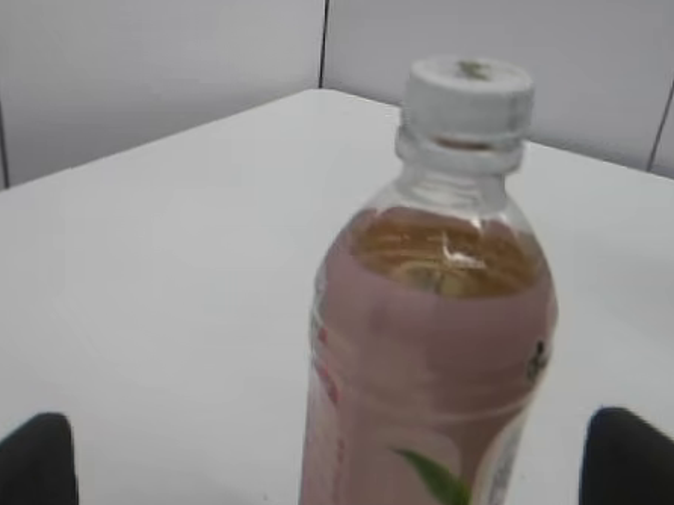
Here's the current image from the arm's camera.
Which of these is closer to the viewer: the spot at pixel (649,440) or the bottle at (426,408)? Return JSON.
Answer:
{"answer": "spot at pixel (649,440)"}
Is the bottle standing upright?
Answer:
Yes, it is upright.
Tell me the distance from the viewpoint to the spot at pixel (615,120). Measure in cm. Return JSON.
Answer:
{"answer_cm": 73.3}
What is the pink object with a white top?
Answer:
It is a plastic drink bottle with a pink label.
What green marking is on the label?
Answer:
The label has a green leaf printed on it.
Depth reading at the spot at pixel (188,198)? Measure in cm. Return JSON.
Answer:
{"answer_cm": 59.3}
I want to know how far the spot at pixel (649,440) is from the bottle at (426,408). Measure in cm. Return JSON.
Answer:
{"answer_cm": 7.7}
